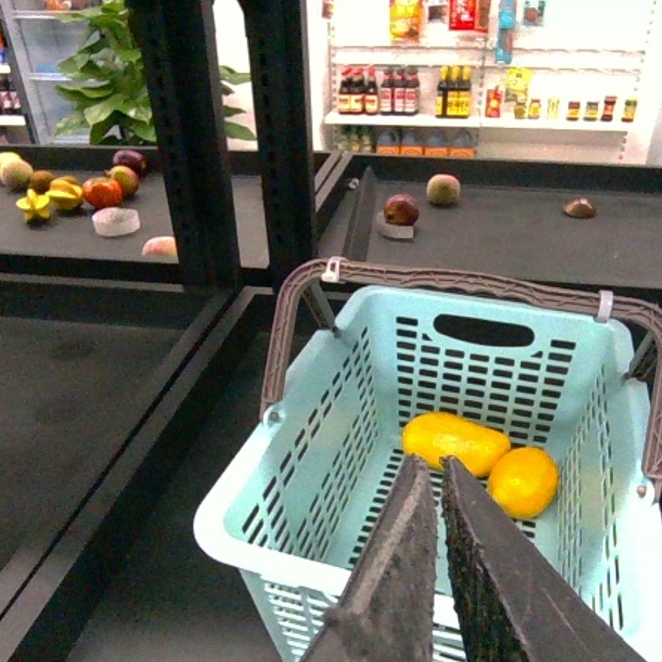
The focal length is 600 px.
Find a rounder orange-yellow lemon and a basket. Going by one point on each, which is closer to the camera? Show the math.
Rounder orange-yellow lemon: at (524, 482), depth: about 59.2 cm
Basket: at (219, 521), depth: about 37.8 cm
Depths: 37.8 < 59.2
Closer to the camera: basket
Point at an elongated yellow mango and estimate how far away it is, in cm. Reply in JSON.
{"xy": [454, 439], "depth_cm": 64.0}
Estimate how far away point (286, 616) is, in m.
0.407
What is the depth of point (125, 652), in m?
0.496
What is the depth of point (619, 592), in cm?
36.6
